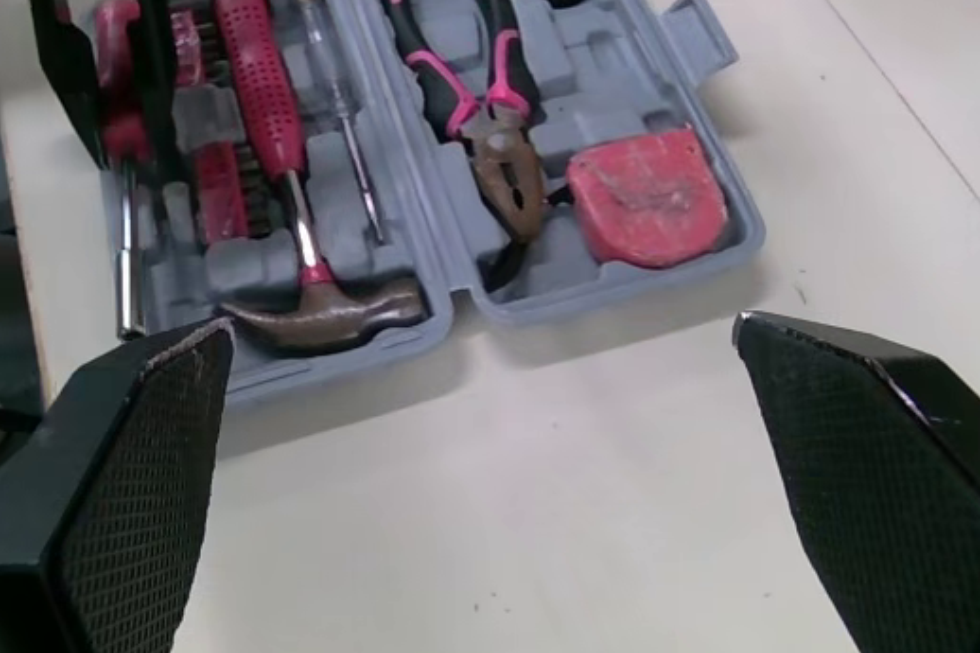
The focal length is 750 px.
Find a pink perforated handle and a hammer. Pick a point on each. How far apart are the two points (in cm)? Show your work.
Pink perforated handle: at (243, 14), depth ≈ 33.8 cm
Hammer: at (332, 322), depth ≈ 27.6 cm
Offset in the image plane ≈ 14.5 cm
Depth offset = 33.8 − 27.6 = 6.2 cm
Straight-line distance = √(offset in the image plane² + depth offset²) = √(14.5² + 6.2²) = 15.8 cm
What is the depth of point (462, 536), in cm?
26.1
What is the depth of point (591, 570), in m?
0.257
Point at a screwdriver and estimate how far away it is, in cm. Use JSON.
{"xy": [328, 57], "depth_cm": 33.2}
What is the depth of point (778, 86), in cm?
34.2
